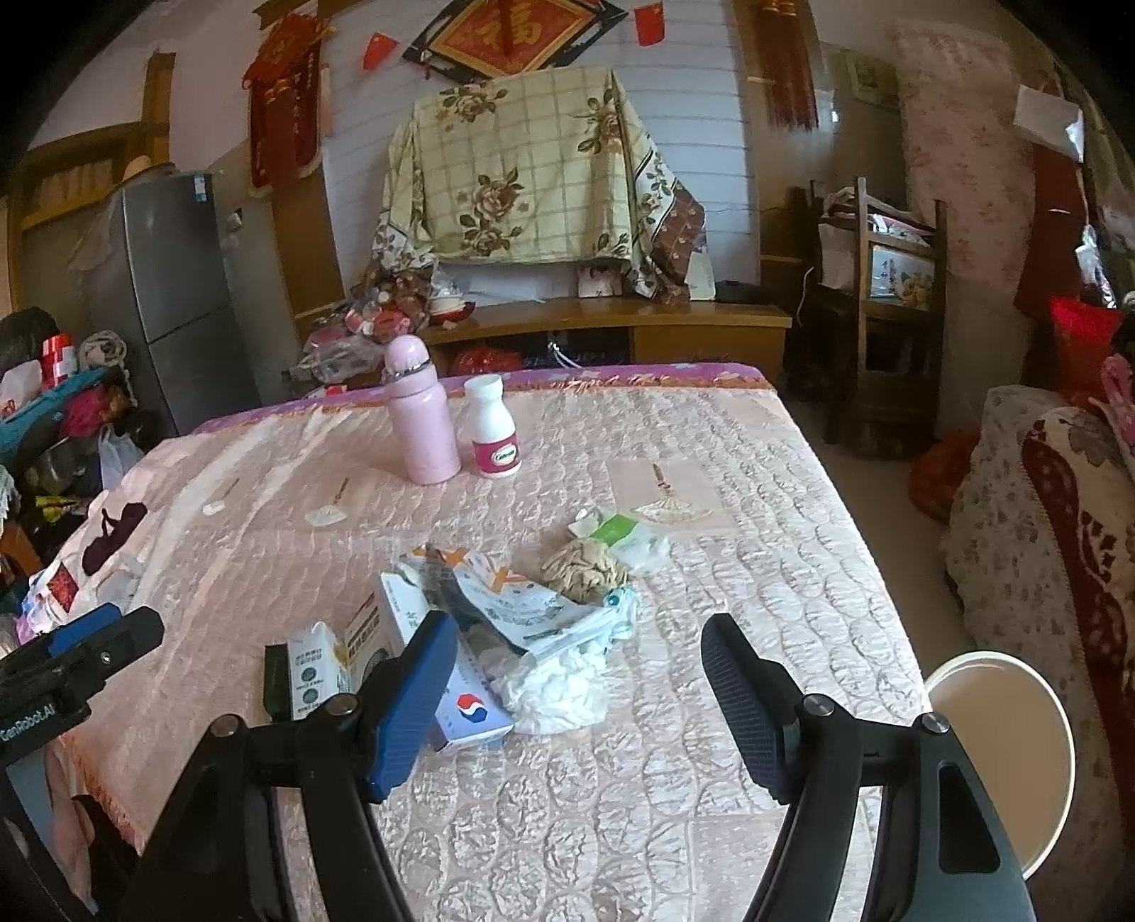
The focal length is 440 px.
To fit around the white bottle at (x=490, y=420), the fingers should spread 5 centimetres.
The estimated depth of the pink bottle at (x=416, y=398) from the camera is 42 centimetres.
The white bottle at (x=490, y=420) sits 44 centimetres from the camera.
